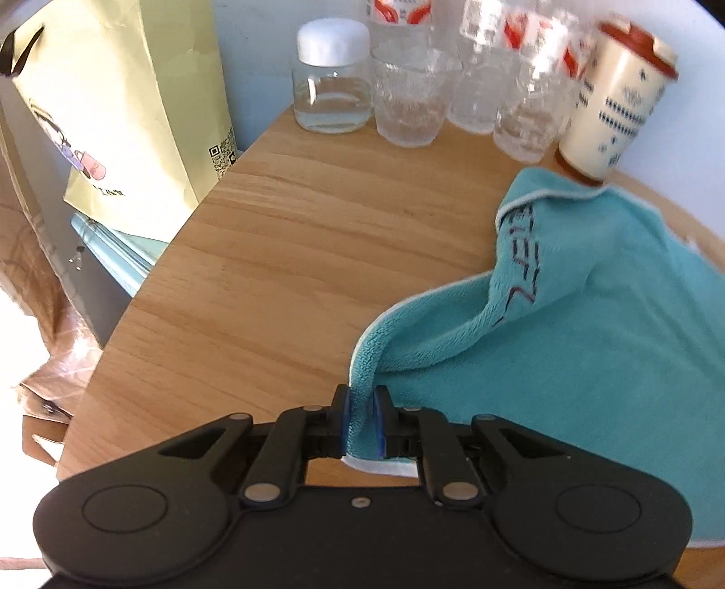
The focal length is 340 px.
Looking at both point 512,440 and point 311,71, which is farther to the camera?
point 311,71

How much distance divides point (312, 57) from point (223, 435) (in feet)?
0.90

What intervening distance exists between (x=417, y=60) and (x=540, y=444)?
306mm

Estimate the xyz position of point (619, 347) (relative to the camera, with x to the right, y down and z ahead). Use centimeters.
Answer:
(18.6, 2.9, 19.1)

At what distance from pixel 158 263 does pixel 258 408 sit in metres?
0.14

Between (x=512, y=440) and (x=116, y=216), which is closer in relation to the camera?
(x=512, y=440)

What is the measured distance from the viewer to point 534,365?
0.18 meters

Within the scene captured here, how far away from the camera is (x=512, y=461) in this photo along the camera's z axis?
0.07 meters

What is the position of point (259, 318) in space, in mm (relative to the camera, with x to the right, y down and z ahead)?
(-61, 6, 200)

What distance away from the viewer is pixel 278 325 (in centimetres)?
19.8

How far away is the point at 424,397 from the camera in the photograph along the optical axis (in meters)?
0.17

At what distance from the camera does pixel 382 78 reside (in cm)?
22.2

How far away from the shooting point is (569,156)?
10.67 inches

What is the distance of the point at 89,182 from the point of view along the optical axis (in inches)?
11.05

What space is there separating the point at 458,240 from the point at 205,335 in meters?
0.18

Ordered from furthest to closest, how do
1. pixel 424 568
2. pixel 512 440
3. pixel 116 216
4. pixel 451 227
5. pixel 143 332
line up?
pixel 116 216 > pixel 451 227 > pixel 143 332 > pixel 512 440 > pixel 424 568

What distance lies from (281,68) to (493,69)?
10.26 inches

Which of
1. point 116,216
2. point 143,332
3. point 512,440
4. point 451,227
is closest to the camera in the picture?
point 512,440

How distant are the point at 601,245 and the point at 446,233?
0.451 feet

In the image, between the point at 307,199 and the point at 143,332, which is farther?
the point at 307,199

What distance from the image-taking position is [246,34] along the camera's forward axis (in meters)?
0.30

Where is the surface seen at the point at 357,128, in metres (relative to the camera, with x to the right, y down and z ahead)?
(-0.003, -0.168, 0.287)

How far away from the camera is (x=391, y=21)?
220 mm
